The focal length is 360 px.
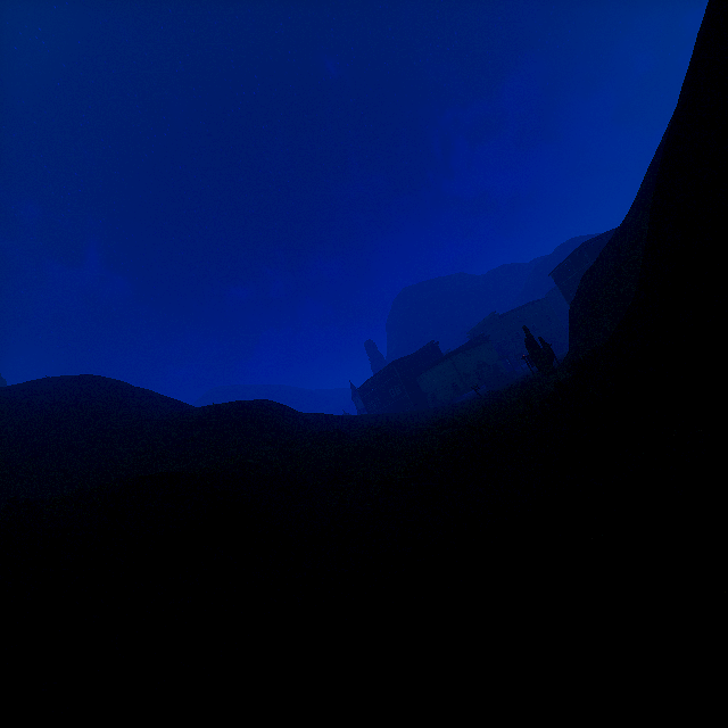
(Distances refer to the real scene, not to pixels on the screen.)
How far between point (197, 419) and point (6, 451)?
38.0ft

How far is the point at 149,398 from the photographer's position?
40750mm

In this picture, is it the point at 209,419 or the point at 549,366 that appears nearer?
the point at 549,366

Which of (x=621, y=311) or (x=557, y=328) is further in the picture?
(x=557, y=328)

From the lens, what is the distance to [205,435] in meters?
26.8

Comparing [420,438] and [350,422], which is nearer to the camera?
[420,438]

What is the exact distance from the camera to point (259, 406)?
35.0 m

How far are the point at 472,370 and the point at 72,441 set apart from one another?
49.8 m

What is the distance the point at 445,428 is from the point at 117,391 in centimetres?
3479

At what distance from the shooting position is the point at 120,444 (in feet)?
84.0

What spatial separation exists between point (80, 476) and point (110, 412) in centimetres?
1391

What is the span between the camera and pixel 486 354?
198ft

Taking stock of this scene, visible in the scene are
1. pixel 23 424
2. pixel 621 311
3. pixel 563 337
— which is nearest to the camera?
pixel 621 311

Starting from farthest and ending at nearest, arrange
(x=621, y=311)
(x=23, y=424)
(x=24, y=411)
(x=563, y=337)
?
(x=563, y=337)
(x=24, y=411)
(x=23, y=424)
(x=621, y=311)

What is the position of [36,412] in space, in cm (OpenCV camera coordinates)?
(-2813, 416, 3131)

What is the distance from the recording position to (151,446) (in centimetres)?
2505

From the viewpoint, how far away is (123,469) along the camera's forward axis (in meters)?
22.6

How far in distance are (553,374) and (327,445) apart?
627 inches

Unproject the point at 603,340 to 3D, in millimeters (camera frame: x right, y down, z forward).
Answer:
(12879, -1254, 19578)

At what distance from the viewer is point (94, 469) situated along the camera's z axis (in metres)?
22.5

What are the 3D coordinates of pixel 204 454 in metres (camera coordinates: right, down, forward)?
(-10.47, 5.92, 23.84)

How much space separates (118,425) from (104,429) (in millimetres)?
1490

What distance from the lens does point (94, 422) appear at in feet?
98.3
